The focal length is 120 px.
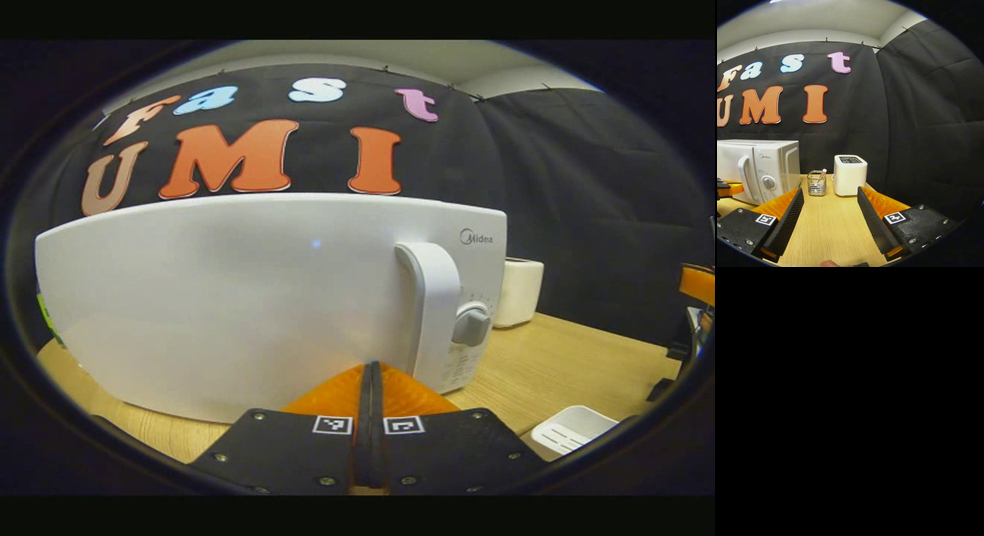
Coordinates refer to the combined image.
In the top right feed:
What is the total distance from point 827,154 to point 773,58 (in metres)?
1.00

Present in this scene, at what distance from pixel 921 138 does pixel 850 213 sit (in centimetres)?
59.9

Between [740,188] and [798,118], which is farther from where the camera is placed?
[798,118]

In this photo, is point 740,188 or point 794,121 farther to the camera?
point 794,121

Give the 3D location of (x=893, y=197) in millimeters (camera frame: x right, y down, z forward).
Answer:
(337, 506, 698)

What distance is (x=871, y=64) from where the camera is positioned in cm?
86.2

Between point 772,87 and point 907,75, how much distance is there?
38.45 inches

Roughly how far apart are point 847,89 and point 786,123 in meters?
0.49

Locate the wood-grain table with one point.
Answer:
(831, 226)

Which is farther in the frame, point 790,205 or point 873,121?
point 873,121

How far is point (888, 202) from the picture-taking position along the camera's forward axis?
104mm

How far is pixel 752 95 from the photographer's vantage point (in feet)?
1.92

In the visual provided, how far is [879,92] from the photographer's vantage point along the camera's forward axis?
33.57 inches

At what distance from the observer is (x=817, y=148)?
71.9 centimetres

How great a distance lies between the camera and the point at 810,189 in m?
0.41

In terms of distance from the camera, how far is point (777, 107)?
2.119 feet

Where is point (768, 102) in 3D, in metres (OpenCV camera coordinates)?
(-0.541, -0.249, 0.625)

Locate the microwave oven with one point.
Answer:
[753,169]

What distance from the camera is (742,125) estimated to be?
566 mm
